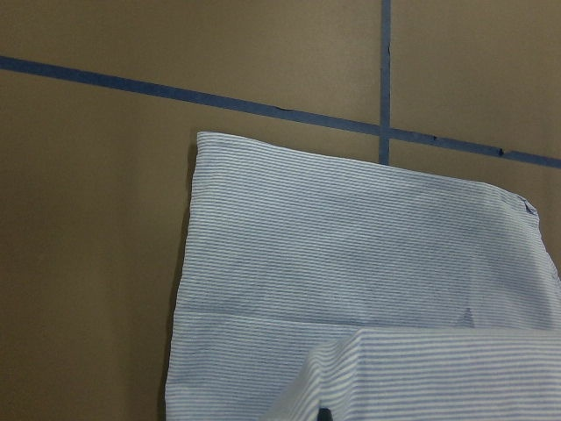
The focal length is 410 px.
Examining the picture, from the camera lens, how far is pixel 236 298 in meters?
0.308

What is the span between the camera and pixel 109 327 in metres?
0.284

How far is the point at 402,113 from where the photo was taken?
0.373 m

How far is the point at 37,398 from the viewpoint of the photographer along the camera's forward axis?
26.6cm

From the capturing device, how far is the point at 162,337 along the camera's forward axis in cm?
29.2

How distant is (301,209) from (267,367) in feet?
0.408

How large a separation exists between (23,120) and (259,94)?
0.578 feet

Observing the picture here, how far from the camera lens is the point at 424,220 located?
0.352 meters

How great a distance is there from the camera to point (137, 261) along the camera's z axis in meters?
0.296

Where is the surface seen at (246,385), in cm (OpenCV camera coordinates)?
(-2.5, 12.7, 30.0)

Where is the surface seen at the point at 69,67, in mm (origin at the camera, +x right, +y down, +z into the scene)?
(-158, -109, 304)

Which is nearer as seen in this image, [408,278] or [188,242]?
[188,242]

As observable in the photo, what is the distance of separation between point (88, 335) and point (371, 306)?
20.9 cm

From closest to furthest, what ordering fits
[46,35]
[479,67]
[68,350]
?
[68,350], [46,35], [479,67]

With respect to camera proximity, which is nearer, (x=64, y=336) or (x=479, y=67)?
(x=64, y=336)

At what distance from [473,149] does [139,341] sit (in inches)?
13.20

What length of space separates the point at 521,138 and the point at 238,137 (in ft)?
0.931

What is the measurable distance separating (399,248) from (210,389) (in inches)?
7.28

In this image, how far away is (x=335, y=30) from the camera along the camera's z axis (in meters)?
0.368

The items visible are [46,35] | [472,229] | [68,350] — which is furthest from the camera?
[472,229]

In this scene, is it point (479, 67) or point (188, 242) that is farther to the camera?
point (479, 67)

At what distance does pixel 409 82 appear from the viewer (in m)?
0.380

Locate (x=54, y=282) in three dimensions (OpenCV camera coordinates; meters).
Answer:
(-0.155, 0.048, 0.280)
